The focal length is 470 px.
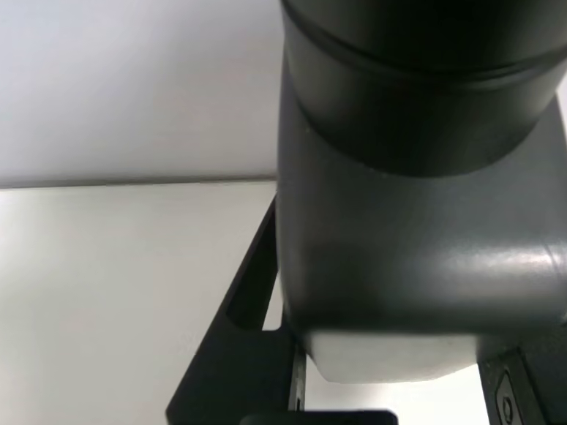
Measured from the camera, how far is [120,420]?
20.0cm

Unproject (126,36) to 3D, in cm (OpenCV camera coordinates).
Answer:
(-5.3, -6.1, 16.6)

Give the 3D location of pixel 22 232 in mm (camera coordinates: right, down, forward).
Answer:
(-122, 9, 237)

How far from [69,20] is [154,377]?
0.140 metres

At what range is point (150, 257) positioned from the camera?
0.224 m

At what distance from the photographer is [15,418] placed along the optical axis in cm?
20.6

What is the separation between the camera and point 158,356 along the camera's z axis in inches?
8.18

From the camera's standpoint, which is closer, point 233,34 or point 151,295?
point 233,34

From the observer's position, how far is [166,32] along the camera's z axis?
6.45 inches

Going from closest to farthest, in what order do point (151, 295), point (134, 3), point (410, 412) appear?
point (134, 3) < point (410, 412) < point (151, 295)

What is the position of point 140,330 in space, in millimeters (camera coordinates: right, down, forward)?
(-60, 50, 213)

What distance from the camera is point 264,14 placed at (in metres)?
0.154

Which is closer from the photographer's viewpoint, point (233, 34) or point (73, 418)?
point (233, 34)

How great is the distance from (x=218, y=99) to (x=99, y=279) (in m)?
0.099

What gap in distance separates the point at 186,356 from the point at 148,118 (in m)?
0.101

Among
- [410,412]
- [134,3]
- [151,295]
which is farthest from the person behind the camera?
[151,295]

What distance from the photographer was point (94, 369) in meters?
0.209

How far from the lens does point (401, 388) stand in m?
0.192

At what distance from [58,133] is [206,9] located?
0.097 metres

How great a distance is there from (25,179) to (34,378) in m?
0.094

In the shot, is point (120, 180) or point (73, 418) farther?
point (120, 180)

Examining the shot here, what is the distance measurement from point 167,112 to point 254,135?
37 mm

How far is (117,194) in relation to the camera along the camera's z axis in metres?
0.239
